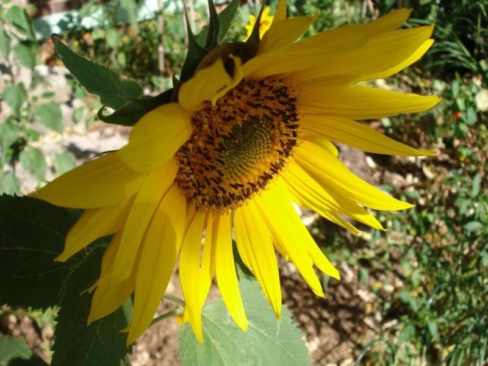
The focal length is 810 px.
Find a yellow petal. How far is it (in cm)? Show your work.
Position in the image: (340, 59)
Opposite edges: (244, 70), (427, 39)
Size in pixels = sqrt((427 - 244)^2 + (70 - 39)^2) = 186 px
Actual size ≈ 9.5 cm
Distance = focal length * actual size / size in pixels = 810 * 9.5 / 186 = 41.4 cm
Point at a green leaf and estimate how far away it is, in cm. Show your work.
Position in the image: (97, 78)
Opposite edges: (51, 37), (130, 99)
Size in pixels = sqrt((130 - 51)^2 + (99 - 37)^2) = 100 px
Actual size ≈ 5.1 cm
Distance = focal length * actual size / size in pixels = 810 * 5.1 / 100 = 41.3 cm
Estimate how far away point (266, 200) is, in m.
0.51
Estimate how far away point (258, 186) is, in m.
0.50
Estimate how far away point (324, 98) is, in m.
0.46
